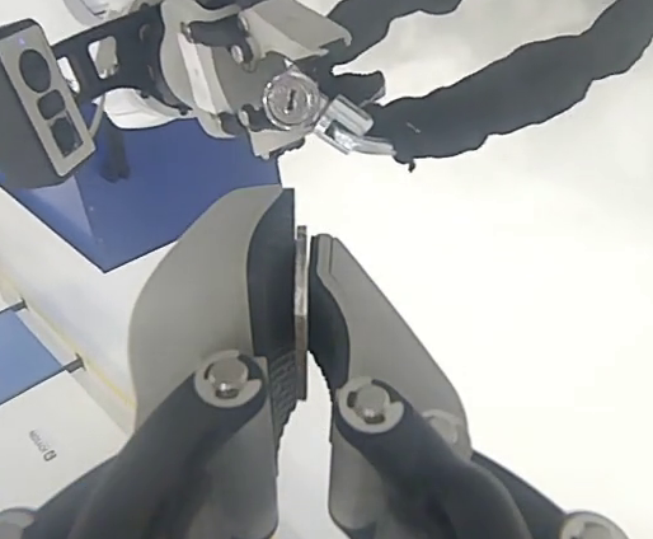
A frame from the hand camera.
**I want the one farther from the camera, the key at [301, 299] or the lock at [534, 17].
[A] the lock [B] the key**
[A]

**which one is more distant pixel [66, 409] or the keyhole at [286, 93]
[A] the keyhole at [286, 93] [B] pixel [66, 409]**
[B]

**Camera-wise, pixel [79, 225] or pixel [531, 8], which is closer?
[A] pixel [531, 8] [B] pixel [79, 225]**
[A]

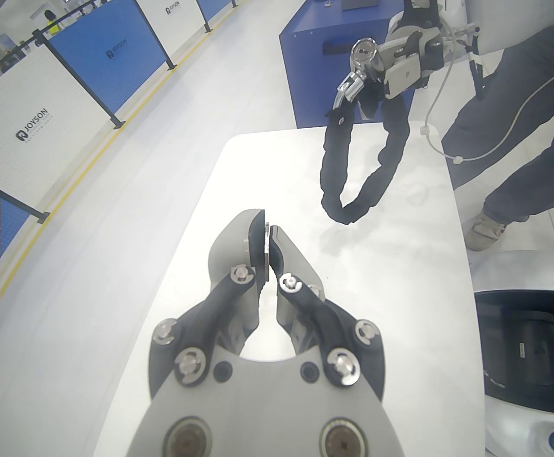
**I want the one farther from the camera, pixel [152, 262] or the key at [267, 245].
[A] the key at [267, 245] [B] pixel [152, 262]**
[B]

**which one is more distant pixel [54, 246] or pixel [82, 173]
[A] pixel [54, 246] [B] pixel [82, 173]**
[B]

**Camera-wise, pixel [435, 345] or pixel [229, 4], which is closer?
[A] pixel [435, 345] [B] pixel [229, 4]**
[A]

